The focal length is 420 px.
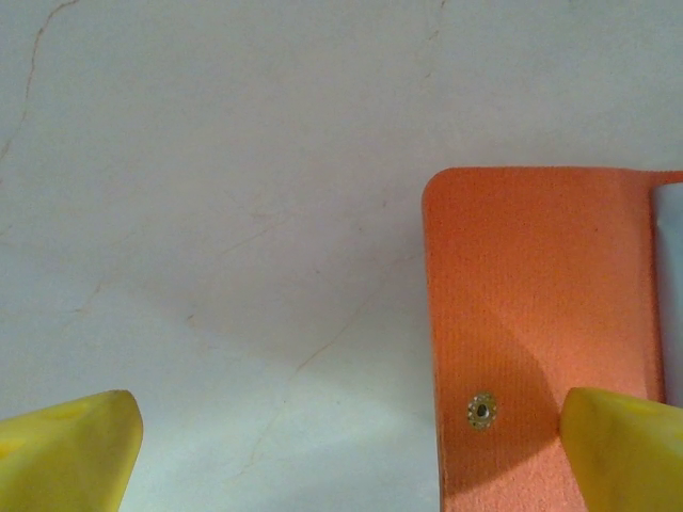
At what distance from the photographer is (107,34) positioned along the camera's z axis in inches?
6.24

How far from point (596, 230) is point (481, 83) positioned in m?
0.056

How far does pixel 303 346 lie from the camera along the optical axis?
0.478 feet

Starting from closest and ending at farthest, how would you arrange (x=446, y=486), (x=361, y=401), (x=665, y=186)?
(x=446, y=486), (x=665, y=186), (x=361, y=401)

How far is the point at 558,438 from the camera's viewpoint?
0.095 meters

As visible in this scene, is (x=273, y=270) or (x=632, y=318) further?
(x=273, y=270)

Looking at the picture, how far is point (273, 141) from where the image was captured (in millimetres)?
144

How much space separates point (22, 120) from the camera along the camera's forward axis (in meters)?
0.171

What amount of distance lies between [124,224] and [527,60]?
0.151 m

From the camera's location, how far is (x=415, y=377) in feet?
0.448

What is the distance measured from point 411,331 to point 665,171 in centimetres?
8.6

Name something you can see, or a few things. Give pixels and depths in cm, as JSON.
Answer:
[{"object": "snap", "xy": [480, 408], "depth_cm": 9.0}]

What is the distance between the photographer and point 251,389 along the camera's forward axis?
0.497 ft

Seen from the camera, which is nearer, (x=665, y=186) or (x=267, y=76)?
(x=665, y=186)

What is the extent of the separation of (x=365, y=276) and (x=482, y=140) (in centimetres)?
5.6

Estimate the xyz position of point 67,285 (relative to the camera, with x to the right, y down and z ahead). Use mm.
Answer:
(-112, 12, 169)

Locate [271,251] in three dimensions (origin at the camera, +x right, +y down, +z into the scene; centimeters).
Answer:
(-2.5, -0.1, 14.7)

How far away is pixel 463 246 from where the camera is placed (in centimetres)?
9.0
